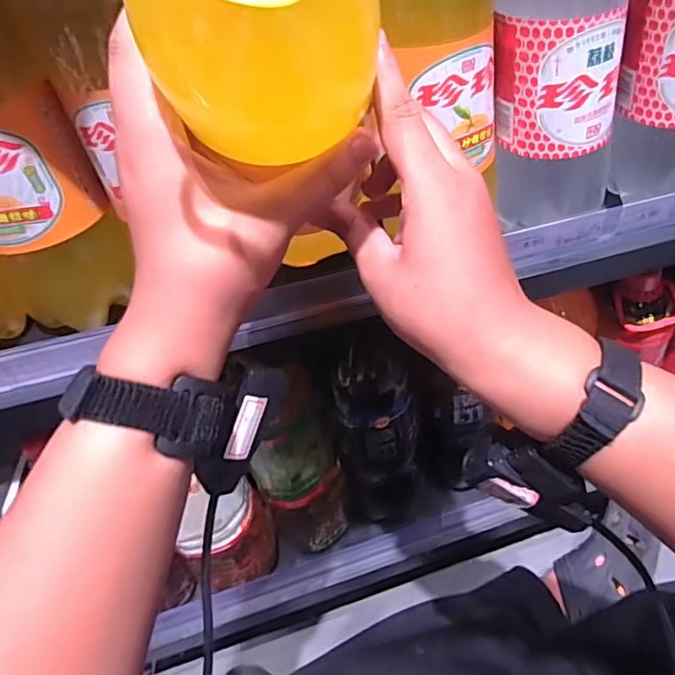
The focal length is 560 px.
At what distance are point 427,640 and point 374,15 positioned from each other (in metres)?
0.649

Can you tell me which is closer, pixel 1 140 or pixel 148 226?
pixel 148 226

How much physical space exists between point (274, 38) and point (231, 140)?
2.35 inches

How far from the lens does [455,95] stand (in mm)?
356

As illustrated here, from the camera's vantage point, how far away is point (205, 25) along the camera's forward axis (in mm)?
194

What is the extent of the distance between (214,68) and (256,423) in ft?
0.623

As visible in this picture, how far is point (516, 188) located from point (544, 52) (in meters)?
0.125

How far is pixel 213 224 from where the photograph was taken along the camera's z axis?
25.6 cm

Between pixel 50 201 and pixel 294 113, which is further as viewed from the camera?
pixel 50 201

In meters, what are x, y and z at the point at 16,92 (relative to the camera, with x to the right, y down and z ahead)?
(-0.211, -0.168, 0.382)

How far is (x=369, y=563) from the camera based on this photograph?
76.4 centimetres

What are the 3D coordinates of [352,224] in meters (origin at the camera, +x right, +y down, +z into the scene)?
(0.011, -0.067, 0.312)

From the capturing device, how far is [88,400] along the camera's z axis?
0.867 feet

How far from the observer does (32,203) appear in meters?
0.418

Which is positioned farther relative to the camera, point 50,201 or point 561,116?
point 50,201

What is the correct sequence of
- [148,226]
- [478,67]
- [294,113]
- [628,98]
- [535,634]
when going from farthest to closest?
1. [535,634]
2. [628,98]
3. [478,67]
4. [148,226]
5. [294,113]

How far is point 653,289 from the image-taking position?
0.575m

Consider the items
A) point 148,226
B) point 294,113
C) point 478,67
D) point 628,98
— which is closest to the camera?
point 294,113

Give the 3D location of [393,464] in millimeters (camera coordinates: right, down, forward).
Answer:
(75, 148, 717)

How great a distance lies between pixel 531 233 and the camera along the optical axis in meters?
0.453

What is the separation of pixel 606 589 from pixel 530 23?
66.5cm

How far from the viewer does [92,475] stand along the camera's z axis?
25.5 cm

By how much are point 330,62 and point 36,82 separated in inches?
10.44
